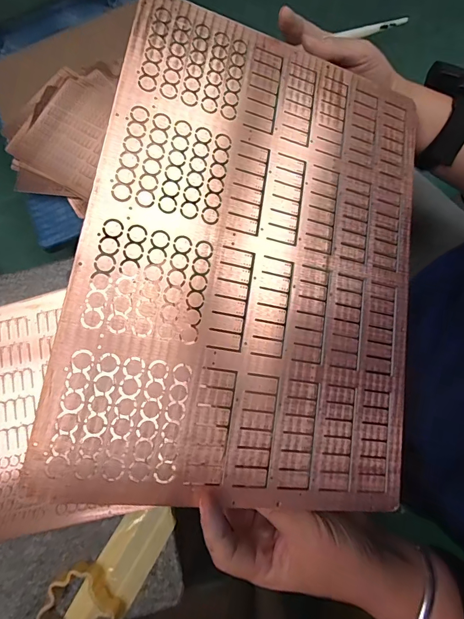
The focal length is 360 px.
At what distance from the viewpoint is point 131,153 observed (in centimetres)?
22.3

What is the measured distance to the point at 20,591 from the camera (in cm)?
43.4

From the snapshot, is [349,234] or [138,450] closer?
[138,450]

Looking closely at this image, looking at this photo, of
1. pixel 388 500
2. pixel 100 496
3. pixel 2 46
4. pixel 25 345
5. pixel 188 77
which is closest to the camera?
pixel 100 496

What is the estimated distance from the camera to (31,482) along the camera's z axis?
0.201 metres

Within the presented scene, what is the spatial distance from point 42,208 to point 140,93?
75.0 cm

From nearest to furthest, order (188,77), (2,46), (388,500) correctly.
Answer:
(188,77), (388,500), (2,46)

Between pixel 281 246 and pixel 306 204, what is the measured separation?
0.132 feet

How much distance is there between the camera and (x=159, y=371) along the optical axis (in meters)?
0.225

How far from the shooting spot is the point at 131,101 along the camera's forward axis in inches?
8.80

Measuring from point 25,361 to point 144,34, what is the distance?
0.362 meters

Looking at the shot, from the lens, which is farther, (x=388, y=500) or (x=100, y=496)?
(x=388, y=500)

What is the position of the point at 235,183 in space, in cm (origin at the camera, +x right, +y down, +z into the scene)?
(0.3, -9.2, 24.4)

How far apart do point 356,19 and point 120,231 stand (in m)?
1.422

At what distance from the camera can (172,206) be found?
23.0cm

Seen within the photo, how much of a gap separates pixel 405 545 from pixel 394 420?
0.095 meters

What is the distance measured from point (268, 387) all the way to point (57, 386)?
12.7cm

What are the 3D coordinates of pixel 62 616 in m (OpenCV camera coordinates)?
(-0.181, 0.321, 0.424)

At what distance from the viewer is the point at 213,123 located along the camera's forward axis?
240mm

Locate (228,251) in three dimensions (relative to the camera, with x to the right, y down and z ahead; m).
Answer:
(-0.002, -0.042, 0.240)

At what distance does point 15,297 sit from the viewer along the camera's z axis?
0.468 meters

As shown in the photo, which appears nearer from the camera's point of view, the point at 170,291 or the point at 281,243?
the point at 170,291

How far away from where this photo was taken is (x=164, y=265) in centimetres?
22.7
